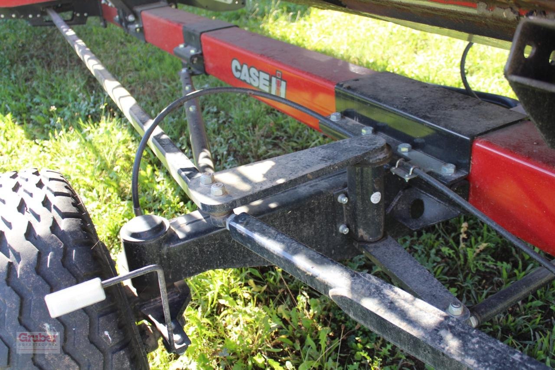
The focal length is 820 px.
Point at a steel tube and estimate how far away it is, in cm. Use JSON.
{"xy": [380, 304], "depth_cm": 139.7}
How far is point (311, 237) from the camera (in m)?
1.82
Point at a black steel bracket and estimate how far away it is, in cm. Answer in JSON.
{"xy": [195, 44], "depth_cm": 262.7}
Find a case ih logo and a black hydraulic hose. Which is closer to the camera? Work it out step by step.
Case ih logo: at (259, 78), depth ≈ 234.7 cm
Black hydraulic hose: at (209, 92), depth ≈ 190.0 cm
Comparison: 190.0 < 234.7
Closer: black hydraulic hose
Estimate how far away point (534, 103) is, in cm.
134.1
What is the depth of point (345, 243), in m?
1.87
